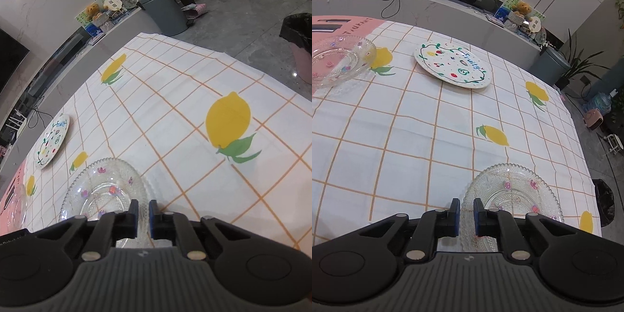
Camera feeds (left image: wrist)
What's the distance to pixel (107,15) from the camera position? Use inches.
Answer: 42.3 in
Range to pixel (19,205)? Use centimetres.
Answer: 35.4 cm
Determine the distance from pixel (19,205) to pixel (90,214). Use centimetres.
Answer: 33.3 cm
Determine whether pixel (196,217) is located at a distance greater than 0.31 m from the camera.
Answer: no
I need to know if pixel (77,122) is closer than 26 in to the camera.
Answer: yes
